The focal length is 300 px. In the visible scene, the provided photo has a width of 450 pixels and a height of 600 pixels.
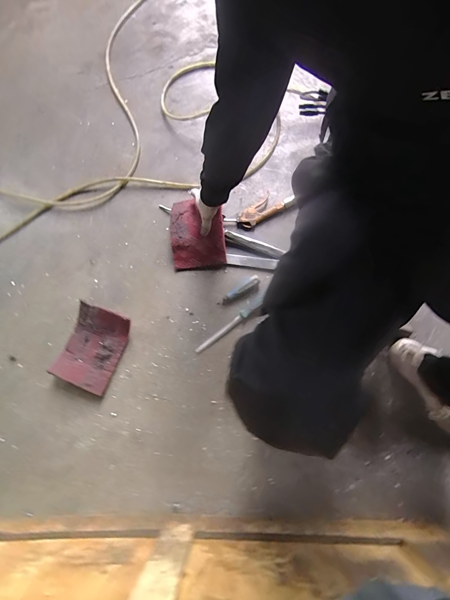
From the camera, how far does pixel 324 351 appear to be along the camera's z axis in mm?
302

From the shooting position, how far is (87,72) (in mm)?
1011

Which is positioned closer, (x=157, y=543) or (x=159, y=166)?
(x=157, y=543)

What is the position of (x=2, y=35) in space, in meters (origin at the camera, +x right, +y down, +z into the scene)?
(-0.811, -0.961, 1.078)

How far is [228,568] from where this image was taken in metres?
0.511

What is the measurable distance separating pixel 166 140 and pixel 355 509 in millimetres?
1105

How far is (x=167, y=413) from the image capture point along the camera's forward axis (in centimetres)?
73.9

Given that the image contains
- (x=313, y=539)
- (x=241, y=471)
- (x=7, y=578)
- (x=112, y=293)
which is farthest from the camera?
(x=112, y=293)

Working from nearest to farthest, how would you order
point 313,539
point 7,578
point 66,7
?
1. point 7,578
2. point 313,539
3. point 66,7

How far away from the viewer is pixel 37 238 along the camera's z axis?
0.863 metres

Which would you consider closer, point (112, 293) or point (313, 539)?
point (313, 539)

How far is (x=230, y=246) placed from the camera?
2.645 feet

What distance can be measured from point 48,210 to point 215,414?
2.497 ft

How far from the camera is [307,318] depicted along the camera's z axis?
32.4 centimetres

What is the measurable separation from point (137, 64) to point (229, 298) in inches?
34.26

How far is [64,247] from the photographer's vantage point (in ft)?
2.793

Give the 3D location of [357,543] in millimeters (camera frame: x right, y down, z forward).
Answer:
(259, 476, 579)

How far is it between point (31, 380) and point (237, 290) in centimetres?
58.6

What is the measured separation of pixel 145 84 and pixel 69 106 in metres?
0.262

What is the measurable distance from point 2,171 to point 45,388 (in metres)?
0.683

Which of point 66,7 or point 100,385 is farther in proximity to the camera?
point 66,7

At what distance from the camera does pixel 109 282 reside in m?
0.829

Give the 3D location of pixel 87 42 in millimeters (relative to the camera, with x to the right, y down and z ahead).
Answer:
(-479, -896, 1032)
